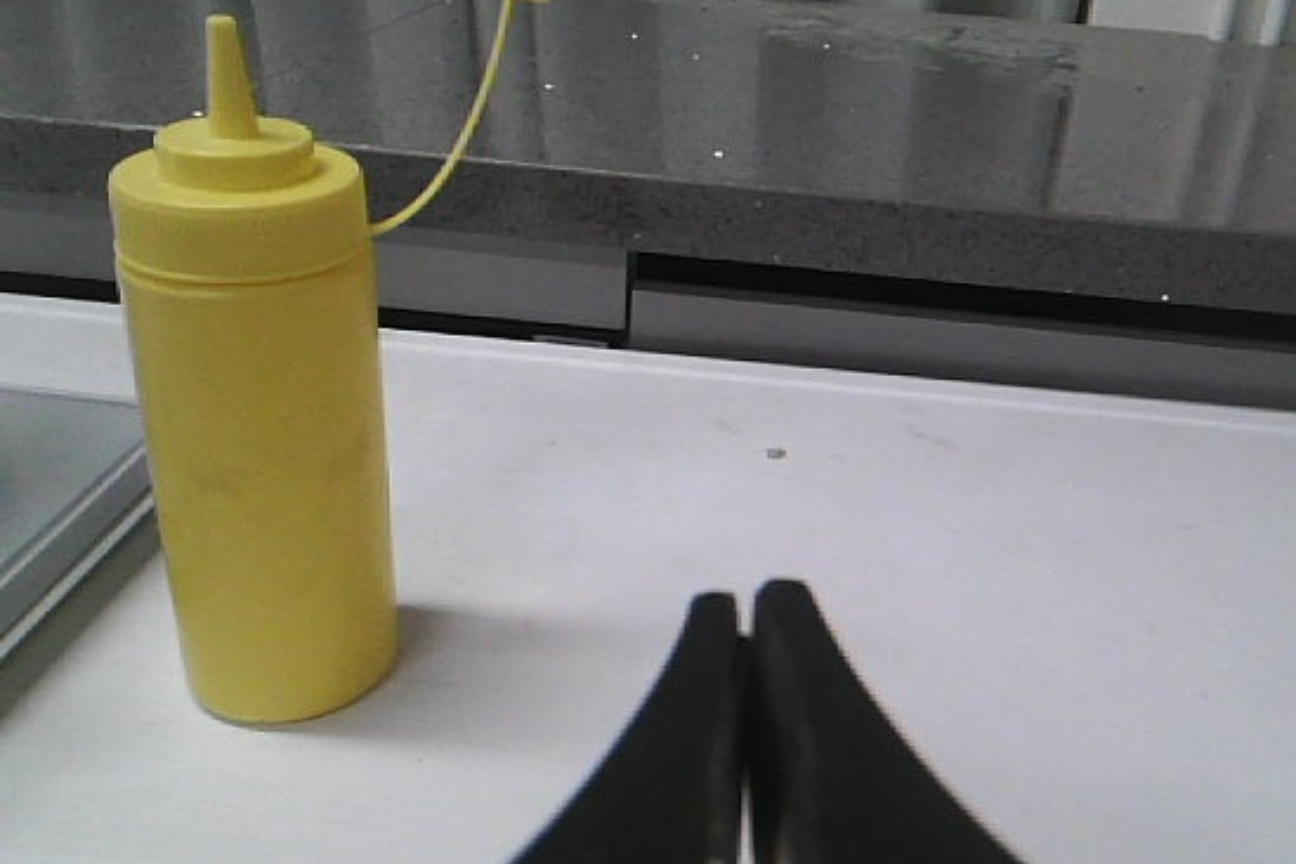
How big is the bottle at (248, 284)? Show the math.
Actual size ≈ 19.9 cm
Edges: (211, 17), (310, 716)
Size in pixels = √((310 − 211)² + (716 − 17)²) = 706 px
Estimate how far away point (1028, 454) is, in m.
0.536
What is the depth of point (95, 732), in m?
0.341
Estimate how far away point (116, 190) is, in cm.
28.4
